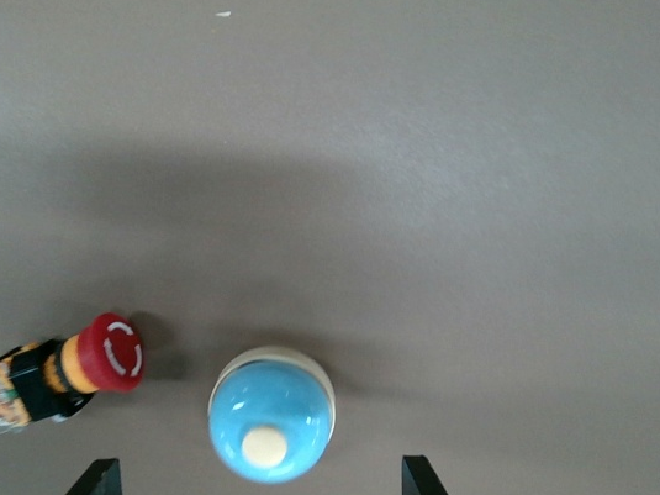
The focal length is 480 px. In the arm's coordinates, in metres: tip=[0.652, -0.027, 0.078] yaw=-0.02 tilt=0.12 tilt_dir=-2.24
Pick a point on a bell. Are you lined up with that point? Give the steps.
Bell: at (272, 415)
Where the gripper would land: (275, 401)
Error right in the image ≈ -0.001 m
Error up in the image ≈ -0.005 m
Image right, in the arm's axes = (cos(yaw), sin(yaw)) = (cos(-0.02), sin(-0.02)) = (1.000, -0.020)
Image up, in the arm's axes = (-sin(yaw), cos(yaw)) = (0.020, 1.000)
Move = error right · image right + error up · image up = -0.001 · (1.000, -0.020) + (-0.005) · (0.020, 1.000) = (-0.001, -0.005) m
Goal = tip + move = (0.652, -0.027) + (-0.001, -0.005) = (0.651, -0.032) m
Distance to move = √((-0.001)² + (-0.005)²) = 0.005 m
Lined up (within 0.02 m)? 0.005 < 0.02, so yes
